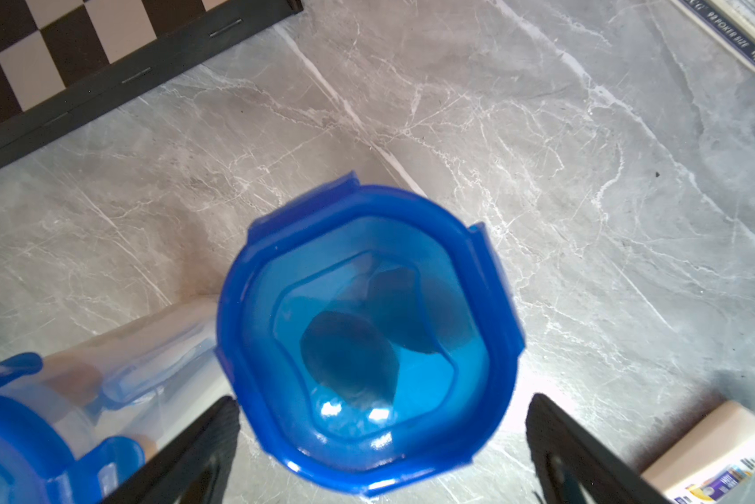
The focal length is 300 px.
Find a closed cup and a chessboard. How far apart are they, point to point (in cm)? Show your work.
Closed cup: at (369, 340), depth ~ 8.4 cm
Chessboard: at (60, 50), depth ~ 18.9 cm
Gap across the image ~ 24.5 cm
Depth gap = 18.9 - 8.4 = 10.5 cm
Straight-line distance = sqrt(gap across the image**2 + depth gap**2) = sqrt(24.5**2 + 10.5**2) = 26.7 cm
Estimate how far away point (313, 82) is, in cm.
21.5
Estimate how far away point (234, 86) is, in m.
0.220
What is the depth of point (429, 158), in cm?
21.5
